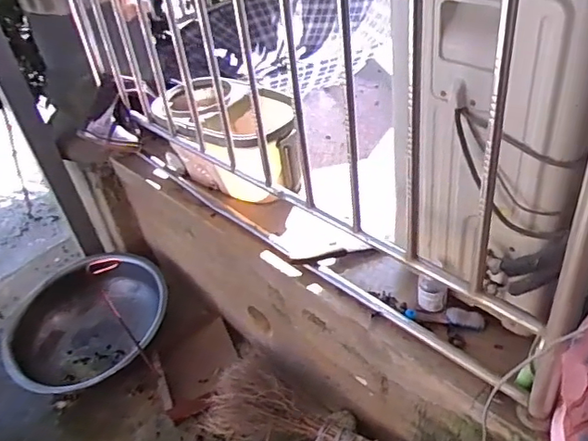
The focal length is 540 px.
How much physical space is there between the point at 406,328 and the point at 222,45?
4.371 feet

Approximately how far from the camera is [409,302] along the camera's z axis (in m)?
1.103

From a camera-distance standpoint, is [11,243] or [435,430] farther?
[11,243]

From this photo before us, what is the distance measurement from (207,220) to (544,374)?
81.4cm

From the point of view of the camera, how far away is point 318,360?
130.7 centimetres

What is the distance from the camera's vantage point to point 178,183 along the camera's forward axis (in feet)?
4.706

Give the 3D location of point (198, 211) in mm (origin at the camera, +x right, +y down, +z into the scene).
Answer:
(-240, -22, 1369)

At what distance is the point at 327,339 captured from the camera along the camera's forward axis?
4.072 ft

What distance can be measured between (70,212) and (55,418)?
558 mm

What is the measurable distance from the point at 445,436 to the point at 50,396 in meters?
1.029

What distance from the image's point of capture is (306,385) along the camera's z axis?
4.529ft

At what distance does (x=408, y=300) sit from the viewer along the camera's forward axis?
1.103 meters

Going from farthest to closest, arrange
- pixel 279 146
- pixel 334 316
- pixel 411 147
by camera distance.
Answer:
pixel 279 146 > pixel 334 316 > pixel 411 147

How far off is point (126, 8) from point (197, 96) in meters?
0.251

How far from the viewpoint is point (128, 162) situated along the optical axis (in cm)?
152.1

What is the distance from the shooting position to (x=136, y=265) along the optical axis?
1.621m

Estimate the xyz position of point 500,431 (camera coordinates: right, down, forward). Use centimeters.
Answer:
(35.4, 36.1, 92.5)

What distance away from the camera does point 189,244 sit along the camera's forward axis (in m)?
1.558

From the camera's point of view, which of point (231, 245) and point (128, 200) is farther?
point (128, 200)

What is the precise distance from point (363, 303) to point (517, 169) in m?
0.432

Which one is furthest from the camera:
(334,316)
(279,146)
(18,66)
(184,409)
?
(18,66)

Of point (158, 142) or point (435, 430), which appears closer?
point (435, 430)

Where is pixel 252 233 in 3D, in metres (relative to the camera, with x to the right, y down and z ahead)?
(-0.099, 0.029, 1.291)
